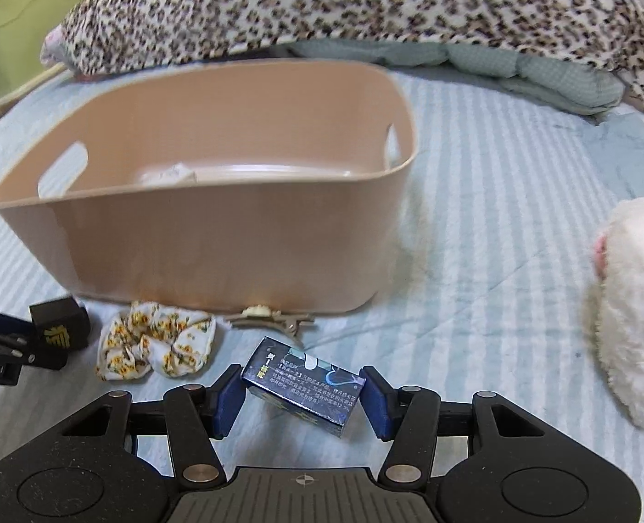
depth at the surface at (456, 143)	37.4 centimetres
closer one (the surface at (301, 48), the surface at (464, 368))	The surface at (464, 368)
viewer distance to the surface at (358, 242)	17.2 centimetres
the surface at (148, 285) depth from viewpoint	20.1 centimetres
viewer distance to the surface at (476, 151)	36.5 centimetres
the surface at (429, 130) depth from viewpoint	39.5 centimetres
